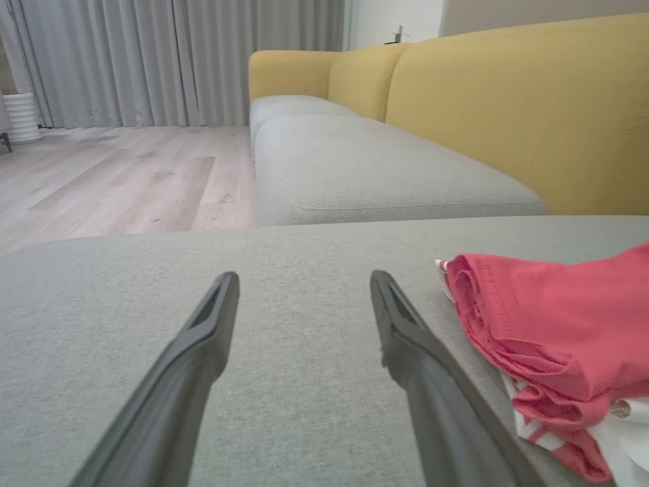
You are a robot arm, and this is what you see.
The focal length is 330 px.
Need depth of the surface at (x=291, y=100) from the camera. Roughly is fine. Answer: roughly 209cm
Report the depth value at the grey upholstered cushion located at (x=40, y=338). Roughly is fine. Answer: roughly 21cm
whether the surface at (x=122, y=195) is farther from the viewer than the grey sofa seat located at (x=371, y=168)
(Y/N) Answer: Y
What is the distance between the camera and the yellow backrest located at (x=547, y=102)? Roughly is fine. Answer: roughly 73cm
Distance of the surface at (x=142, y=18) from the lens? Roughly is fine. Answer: roughly 283cm
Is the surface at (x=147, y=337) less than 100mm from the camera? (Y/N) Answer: N
